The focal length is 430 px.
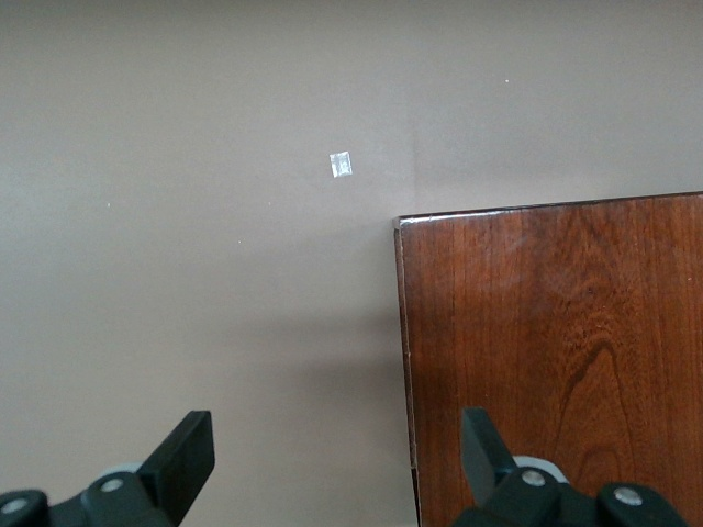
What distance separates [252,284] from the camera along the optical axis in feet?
1.841

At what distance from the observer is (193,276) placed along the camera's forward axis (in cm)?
56.4

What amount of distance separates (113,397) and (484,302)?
20.80 inches

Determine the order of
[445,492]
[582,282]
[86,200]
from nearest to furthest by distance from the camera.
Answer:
[582,282], [445,492], [86,200]

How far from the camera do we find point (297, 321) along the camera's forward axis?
56.3cm

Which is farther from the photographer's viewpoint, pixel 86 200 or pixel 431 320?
pixel 86 200

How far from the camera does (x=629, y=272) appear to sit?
33.1cm

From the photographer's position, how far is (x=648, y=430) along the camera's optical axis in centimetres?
34.4

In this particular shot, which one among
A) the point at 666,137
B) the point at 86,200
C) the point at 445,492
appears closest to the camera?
the point at 445,492

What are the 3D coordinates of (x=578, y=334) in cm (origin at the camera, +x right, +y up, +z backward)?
(17.8, -5.3, -33.8)

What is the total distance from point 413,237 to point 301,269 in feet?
0.814

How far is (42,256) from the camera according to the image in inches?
22.56

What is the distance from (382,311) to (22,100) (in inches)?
21.50

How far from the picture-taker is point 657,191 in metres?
0.521

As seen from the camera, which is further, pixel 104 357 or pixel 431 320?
pixel 104 357

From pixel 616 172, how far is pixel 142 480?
0.584m

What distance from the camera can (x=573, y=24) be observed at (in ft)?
1.660

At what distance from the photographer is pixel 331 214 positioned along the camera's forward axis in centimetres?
54.6

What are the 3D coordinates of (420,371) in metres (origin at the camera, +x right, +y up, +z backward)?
(0.053, -0.085, -0.348)

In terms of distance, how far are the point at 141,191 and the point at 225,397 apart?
0.298m

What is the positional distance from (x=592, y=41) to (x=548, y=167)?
0.156 m

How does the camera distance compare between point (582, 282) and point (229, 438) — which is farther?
point (229, 438)

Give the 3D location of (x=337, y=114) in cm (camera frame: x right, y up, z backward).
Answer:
(-2.2, 19.3, -53.3)
